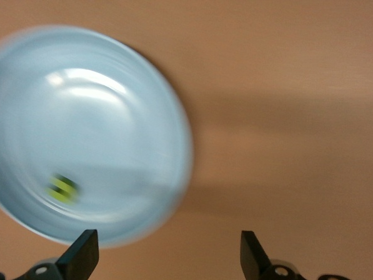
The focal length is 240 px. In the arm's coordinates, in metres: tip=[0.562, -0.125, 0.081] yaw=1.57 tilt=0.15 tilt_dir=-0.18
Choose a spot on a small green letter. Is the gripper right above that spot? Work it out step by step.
Small green letter: at (62, 187)
Where the gripper would land: (175, 201)
Gap right in the image ≈ -0.114 m
Gap up in the image ≈ 0.010 m
Image right, in the arm's axes = (cos(yaw), sin(yaw)) = (cos(1.57), sin(1.57)) = (0.001, 1.000)
Image up, in the arm's axes = (-sin(yaw), cos(yaw)) = (-1.000, 0.001)
Move = gap right * image right + gap up * image up = -0.114 * (0.001, 1.000) + 0.010 * (-1.000, 0.001) = (-0.010, -0.114) m
New position = tip + move = (0.562, -0.125) + (-0.010, -0.114) = (0.552, -0.239) m
Length of the move = sqrt((-0.010)^2 + (-0.114)^2) = 0.114 m
Lined up (within 0.02 m)? 0.114 >= 0.02, so no
